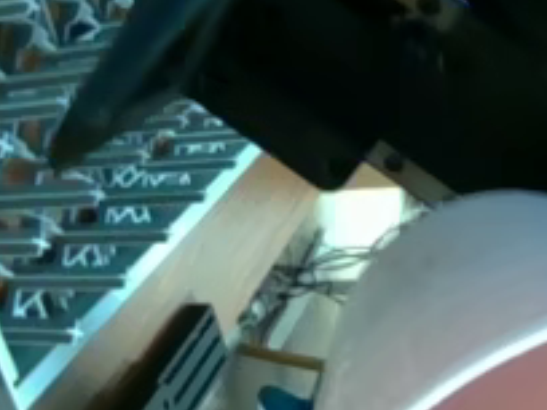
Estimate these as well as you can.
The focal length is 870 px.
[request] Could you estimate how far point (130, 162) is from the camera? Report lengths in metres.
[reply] That's 0.595 metres.
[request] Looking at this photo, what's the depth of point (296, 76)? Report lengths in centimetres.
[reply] 22.0 centimetres or so.
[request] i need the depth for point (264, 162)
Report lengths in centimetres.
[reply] The camera is 86.0 centimetres from point (264, 162).
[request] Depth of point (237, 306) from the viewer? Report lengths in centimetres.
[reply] Roughly 79.8 centimetres from the viewpoint.
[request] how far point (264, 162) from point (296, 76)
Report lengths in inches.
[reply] Roughly 25.2 inches.
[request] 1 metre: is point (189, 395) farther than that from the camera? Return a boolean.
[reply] False
